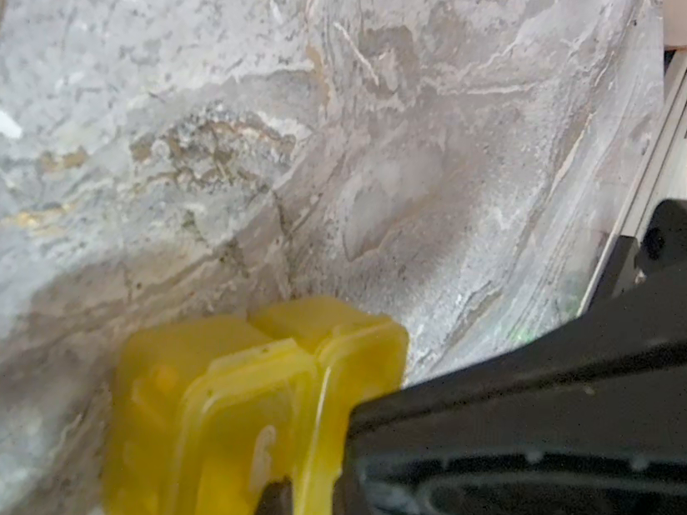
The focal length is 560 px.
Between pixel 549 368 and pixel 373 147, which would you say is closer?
pixel 549 368

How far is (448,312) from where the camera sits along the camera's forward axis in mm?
198

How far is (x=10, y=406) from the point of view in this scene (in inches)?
3.39

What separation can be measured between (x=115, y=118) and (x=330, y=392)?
0.06 metres

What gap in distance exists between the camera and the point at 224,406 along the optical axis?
0.09 meters

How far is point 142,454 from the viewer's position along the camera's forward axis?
9.2 cm

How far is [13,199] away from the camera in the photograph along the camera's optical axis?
3.15 inches

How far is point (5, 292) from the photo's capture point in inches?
3.23

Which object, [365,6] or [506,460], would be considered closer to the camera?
[506,460]

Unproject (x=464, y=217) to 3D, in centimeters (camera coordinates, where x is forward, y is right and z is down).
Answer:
(19.7, 4.1, -1.4)

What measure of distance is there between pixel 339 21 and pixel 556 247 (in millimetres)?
187

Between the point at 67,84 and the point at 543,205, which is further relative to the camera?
the point at 543,205

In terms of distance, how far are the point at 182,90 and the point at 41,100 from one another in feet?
0.08

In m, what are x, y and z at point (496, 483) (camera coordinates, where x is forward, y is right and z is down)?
(0.114, 0.028, 0.039)

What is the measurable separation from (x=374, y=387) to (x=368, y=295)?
39 millimetres

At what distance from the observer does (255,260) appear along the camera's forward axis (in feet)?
0.40

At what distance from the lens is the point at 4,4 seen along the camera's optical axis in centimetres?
7.3

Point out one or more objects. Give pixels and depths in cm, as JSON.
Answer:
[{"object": "small translucent yellow pillbox", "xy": [211, 451], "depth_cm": 9.1}]
